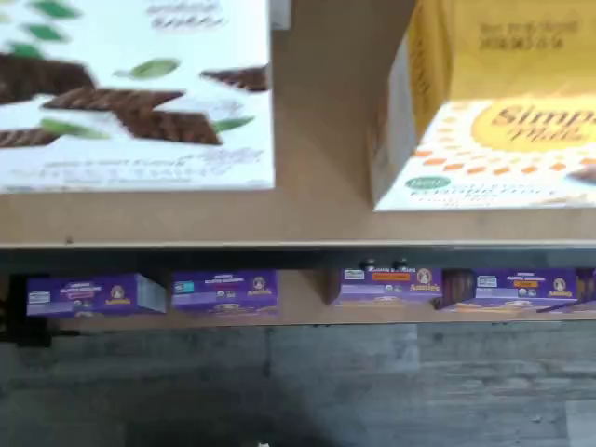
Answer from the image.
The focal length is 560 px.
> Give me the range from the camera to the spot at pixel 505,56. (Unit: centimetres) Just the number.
17.1
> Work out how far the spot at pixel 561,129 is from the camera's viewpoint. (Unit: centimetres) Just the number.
19.4
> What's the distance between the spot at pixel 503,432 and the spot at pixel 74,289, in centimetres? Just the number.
73.7
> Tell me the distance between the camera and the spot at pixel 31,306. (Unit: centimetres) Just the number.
72.2
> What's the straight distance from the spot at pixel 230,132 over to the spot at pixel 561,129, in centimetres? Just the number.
12.0
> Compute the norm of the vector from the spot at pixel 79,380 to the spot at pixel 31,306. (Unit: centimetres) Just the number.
30.1
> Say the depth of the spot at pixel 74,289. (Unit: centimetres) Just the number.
72.7
